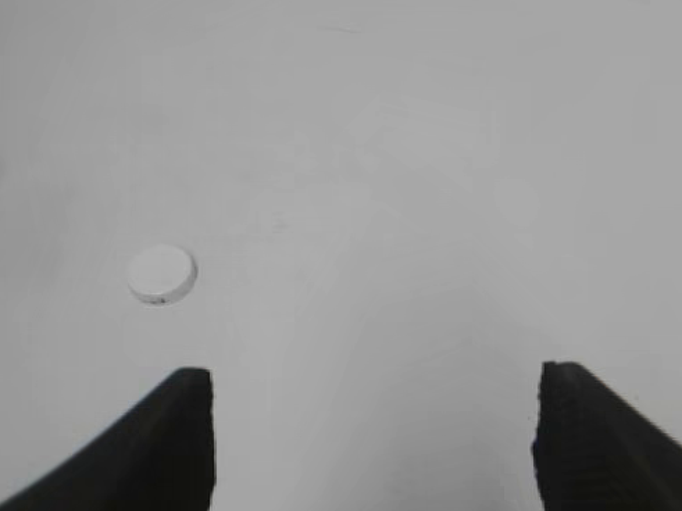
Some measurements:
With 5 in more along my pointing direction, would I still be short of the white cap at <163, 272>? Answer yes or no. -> yes
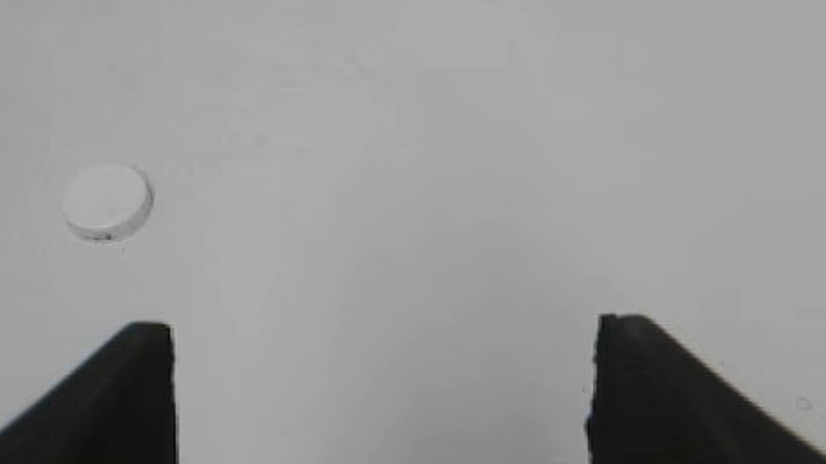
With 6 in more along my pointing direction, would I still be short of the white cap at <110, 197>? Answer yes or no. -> yes
